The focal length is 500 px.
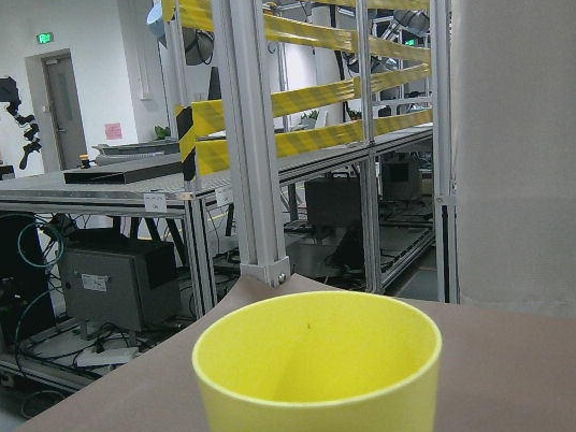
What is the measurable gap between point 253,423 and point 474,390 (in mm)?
195

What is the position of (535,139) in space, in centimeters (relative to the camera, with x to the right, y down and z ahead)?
(42.9, -13.3, 84.6)

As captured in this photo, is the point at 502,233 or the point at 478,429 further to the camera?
the point at 502,233

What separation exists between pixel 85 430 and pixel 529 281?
0.82 meters

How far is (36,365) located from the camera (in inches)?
74.23

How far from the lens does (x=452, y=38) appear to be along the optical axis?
2.888ft

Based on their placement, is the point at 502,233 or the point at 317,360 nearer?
the point at 317,360

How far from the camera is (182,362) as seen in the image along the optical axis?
1.107 feet

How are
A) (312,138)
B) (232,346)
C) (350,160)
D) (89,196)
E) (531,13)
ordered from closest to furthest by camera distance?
(232,346), (531,13), (89,196), (312,138), (350,160)

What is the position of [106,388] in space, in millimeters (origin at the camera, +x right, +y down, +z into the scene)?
(-112, 107, 314)

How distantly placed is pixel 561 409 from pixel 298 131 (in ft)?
5.09

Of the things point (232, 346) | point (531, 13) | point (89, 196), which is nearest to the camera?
point (232, 346)

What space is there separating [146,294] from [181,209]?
692mm

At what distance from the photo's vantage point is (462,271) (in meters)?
0.91

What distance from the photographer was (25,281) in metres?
2.10

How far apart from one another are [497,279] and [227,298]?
2.132 ft

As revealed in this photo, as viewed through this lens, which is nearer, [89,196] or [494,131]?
[494,131]

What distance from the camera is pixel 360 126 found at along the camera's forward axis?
2.21 meters

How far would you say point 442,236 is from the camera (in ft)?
3.15

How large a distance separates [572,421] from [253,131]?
0.947 ft

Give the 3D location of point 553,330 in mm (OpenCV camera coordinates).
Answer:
(180, 78, 331)

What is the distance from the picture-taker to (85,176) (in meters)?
1.67

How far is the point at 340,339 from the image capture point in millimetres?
190
